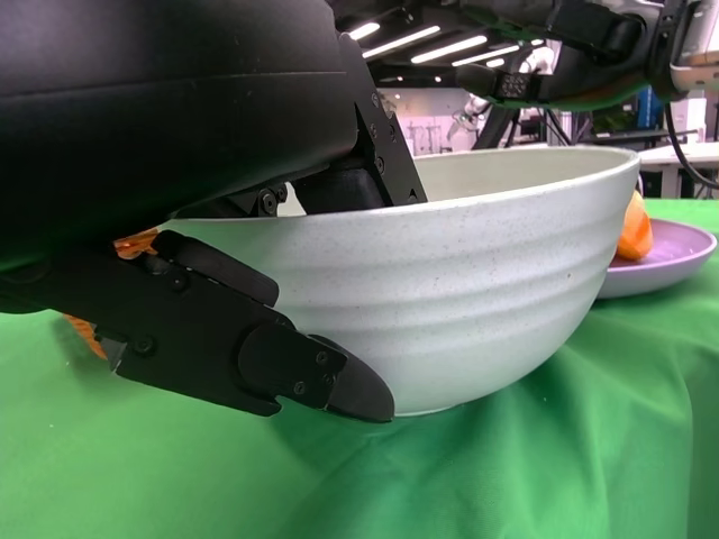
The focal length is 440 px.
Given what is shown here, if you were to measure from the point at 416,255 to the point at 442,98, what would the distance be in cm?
636.7

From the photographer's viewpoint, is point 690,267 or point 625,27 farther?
point 625,27

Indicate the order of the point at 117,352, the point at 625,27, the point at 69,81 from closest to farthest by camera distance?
the point at 69,81, the point at 117,352, the point at 625,27

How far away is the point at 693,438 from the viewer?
0.534 feet

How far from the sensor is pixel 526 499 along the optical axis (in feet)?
0.465

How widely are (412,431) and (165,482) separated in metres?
0.098

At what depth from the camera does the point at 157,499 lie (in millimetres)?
158

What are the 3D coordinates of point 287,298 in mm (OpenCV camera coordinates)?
(-25, 9, 138)

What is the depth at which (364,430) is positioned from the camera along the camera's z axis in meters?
0.182

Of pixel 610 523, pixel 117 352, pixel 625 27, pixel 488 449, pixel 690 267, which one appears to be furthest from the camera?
pixel 625 27

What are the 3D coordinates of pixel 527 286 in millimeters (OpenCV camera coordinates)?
(52, 5, 141)

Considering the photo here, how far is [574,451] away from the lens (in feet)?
0.522

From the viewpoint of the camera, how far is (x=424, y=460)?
162 mm

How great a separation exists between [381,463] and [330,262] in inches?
3.30

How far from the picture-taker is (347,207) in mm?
145

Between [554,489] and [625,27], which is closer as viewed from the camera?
[554,489]

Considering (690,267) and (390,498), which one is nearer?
(390,498)

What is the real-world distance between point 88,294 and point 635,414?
0.633ft

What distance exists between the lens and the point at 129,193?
0.069 metres

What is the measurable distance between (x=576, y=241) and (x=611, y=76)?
0.915ft

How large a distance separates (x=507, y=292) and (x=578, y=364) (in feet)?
0.312

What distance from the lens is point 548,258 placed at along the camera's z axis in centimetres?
13.9

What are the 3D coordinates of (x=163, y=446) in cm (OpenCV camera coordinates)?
(-8.8, 7.5, 18.7)
